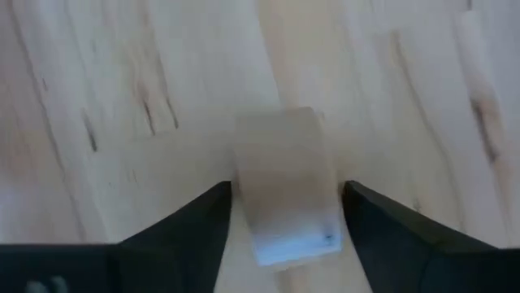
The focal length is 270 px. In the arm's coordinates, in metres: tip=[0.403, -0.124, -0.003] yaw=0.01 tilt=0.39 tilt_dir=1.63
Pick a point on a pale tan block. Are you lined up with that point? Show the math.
Pale tan block: pixel (283, 189)
Where the gripper would land: (289, 193)
Offset right in the picture ≈ -0.003 m
Offset up in the picture ≈ 0.004 m
Picture right, in the arm's axes = (cos(yaw), sin(yaw)) = (cos(0.01), sin(0.01)) = (1.000, 0.010)
Picture up, in the arm's axes = (-sin(yaw), cos(yaw)) = (-0.010, 1.000)
Move = offset right × picture right + offset up × picture up = -0.003 × (1.000, 0.010) + 0.004 × (-0.010, 1.000) = (-0.003, 0.004) m
Goal = tip + move = (0.403, -0.124) + (-0.003, 0.004) = (0.400, -0.120) m
Length of the move = √((-0.003)² + 0.004²) = 0.005 m
Lined up (within 0.02 m)? 0.005 < 0.02, so yes
